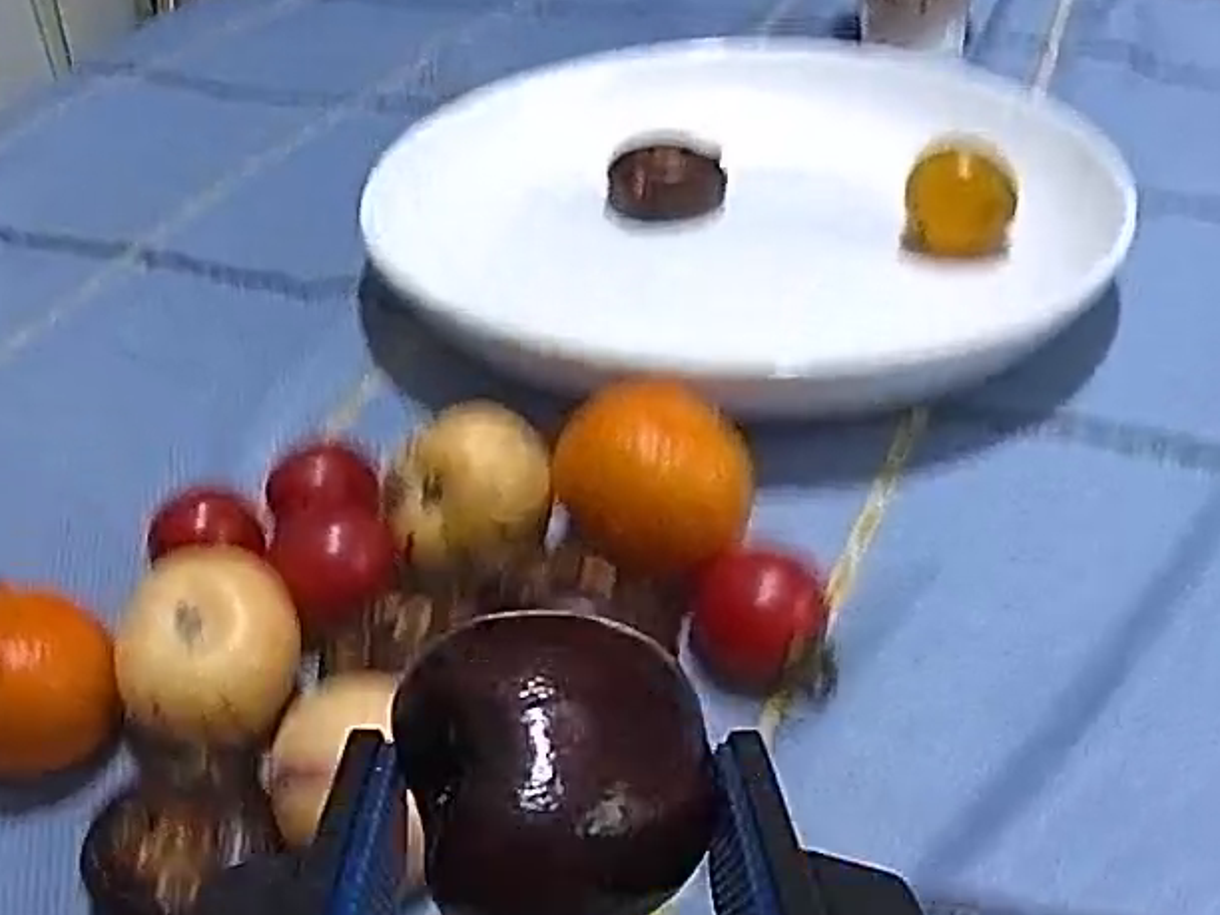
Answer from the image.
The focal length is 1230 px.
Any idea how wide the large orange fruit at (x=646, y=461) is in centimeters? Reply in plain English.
A grasp on the large orange fruit at (x=646, y=461) requires a jaw opening of about 4.6 cm.
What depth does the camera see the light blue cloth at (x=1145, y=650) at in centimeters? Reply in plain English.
Measured from the camera, the light blue cloth at (x=1145, y=650) is 25.6 cm away.
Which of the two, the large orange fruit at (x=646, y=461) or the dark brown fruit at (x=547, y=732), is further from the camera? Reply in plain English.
Comparing the large orange fruit at (x=646, y=461) with the dark brown fruit at (x=547, y=732), the object at greater depth is the large orange fruit.
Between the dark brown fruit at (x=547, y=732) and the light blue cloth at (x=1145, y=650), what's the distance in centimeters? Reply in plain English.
distance from the dark brown fruit at (x=547, y=732) to the light blue cloth at (x=1145, y=650) is roughly 20.0 cm
